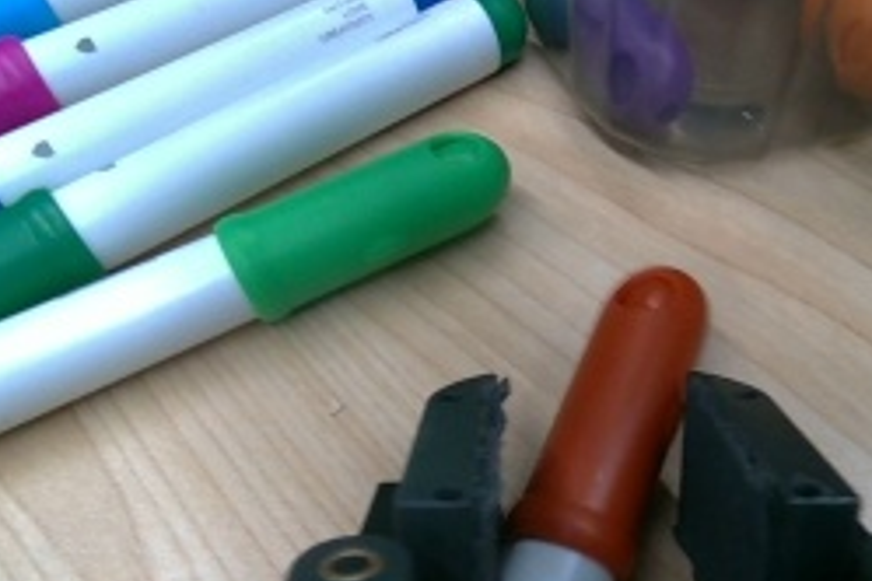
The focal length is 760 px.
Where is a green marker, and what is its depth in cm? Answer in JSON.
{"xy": [313, 229], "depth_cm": 11.6}
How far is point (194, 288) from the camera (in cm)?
11.3
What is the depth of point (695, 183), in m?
0.14
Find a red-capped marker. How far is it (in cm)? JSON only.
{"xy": [632, 386], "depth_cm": 9.2}
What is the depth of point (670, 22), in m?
0.11
